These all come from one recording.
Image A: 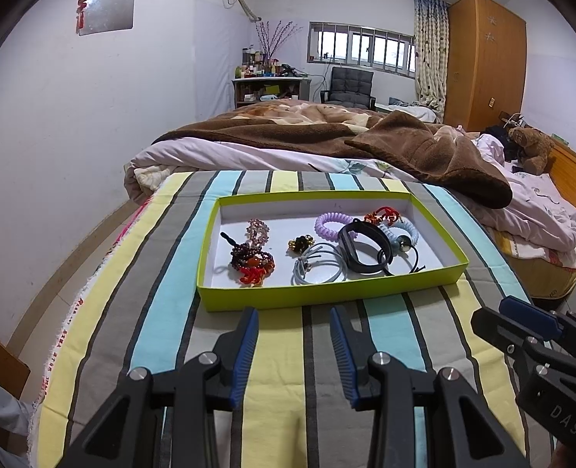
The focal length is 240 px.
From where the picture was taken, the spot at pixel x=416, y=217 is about 0.309 m away.
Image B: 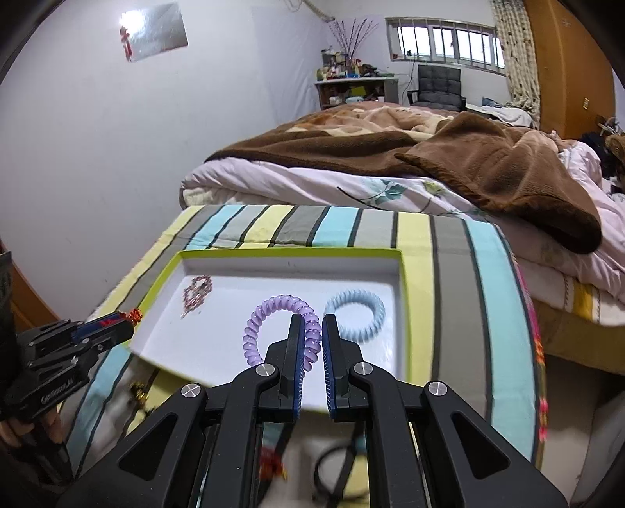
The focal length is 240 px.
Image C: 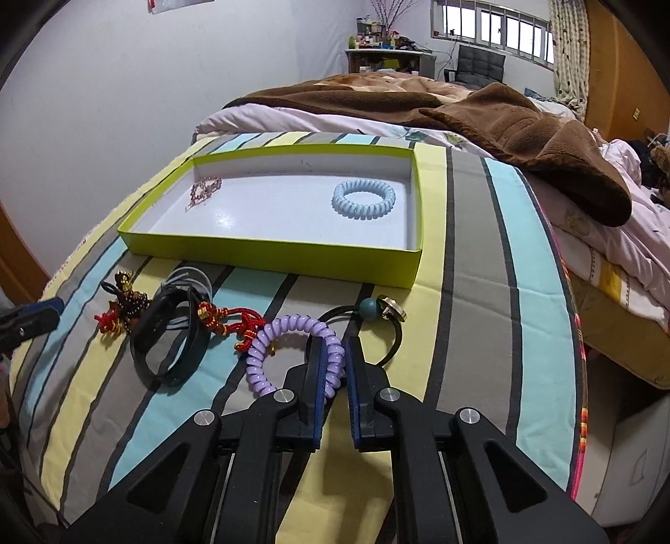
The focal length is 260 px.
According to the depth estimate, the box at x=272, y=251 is 0.159 m from the camera.
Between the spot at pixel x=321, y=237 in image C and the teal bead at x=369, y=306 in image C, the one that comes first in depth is the teal bead at x=369, y=306 in image C.
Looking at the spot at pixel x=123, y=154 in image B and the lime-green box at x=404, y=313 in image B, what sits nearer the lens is the lime-green box at x=404, y=313 in image B.
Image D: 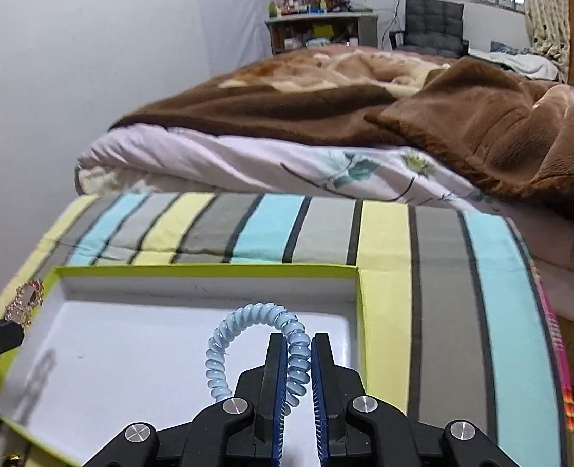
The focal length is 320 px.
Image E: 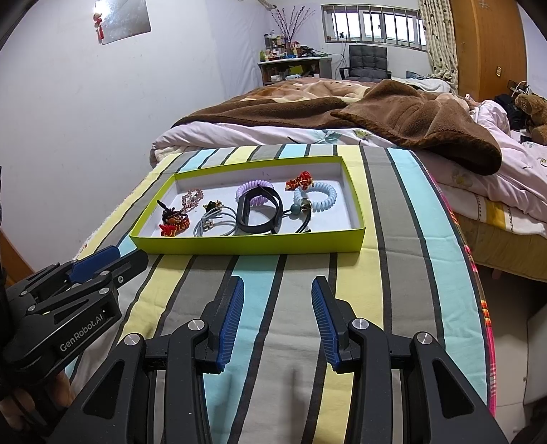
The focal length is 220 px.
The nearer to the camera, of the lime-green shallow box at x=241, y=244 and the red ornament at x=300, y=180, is the lime-green shallow box.
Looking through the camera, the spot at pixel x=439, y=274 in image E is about 0.169 m away.
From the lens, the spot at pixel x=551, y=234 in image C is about 0.173 m away.
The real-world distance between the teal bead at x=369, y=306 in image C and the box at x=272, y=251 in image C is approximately 0.069 m.
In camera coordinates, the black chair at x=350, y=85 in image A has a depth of 2.087 m.
